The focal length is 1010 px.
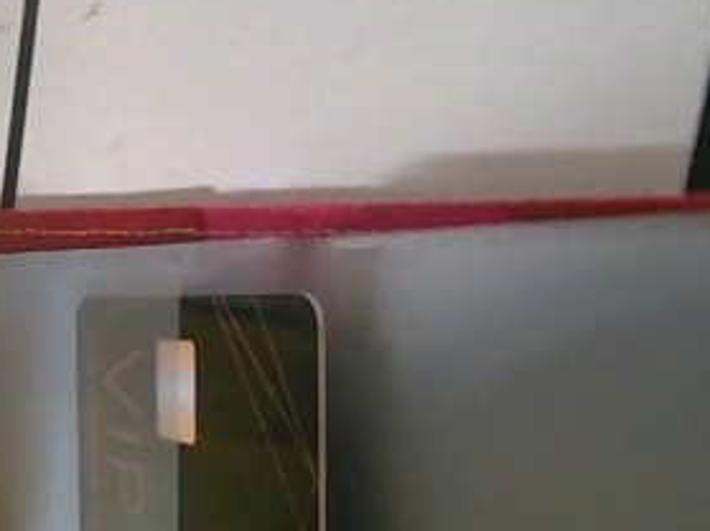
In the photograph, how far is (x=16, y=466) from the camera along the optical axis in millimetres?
131

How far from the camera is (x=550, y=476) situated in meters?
0.09

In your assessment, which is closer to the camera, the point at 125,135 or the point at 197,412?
the point at 197,412

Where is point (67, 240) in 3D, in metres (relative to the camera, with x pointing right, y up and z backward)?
(-0.038, 0.003, -0.131)

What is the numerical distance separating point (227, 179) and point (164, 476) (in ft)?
0.12

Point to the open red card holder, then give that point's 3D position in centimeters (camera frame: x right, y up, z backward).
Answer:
[652,473], at (2.4, -1.7, -8.2)

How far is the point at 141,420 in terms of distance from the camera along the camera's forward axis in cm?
11.4

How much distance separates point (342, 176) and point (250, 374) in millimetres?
24

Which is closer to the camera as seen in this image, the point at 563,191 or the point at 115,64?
the point at 563,191

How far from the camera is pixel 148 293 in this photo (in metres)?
0.11

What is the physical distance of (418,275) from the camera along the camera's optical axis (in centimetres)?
9.6

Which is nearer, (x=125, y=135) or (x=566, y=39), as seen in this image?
(x=566, y=39)

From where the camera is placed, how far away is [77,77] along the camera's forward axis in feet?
0.45

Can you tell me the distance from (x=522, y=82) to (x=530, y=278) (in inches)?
0.79

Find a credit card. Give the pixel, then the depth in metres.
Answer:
(250, 450), 0.102 metres

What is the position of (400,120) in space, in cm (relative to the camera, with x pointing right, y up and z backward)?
(0.5, 1.5, -10.5)

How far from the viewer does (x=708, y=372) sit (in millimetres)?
80

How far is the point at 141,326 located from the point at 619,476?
0.06 metres

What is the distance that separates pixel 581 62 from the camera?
0.09m
